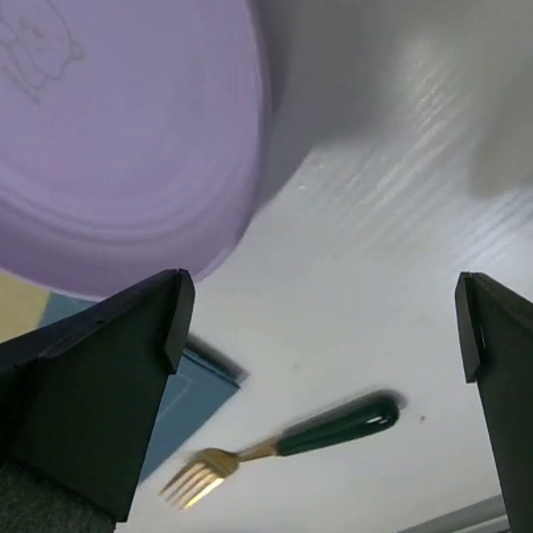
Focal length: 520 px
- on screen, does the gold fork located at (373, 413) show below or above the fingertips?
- below
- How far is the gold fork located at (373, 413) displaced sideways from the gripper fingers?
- 20mm to the right
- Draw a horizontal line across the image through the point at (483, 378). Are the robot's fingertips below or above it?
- above
